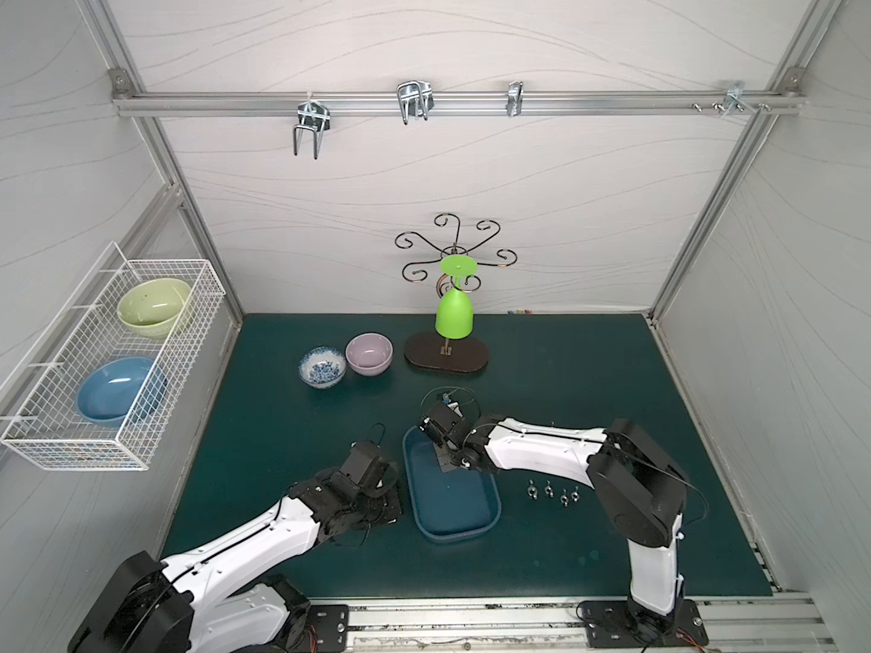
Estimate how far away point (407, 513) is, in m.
0.823
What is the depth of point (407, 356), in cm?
113.4
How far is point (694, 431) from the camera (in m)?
1.006
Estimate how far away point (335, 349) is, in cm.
108.8
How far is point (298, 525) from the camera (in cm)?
55.5
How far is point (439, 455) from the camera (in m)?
0.846
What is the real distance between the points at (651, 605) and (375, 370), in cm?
69.3
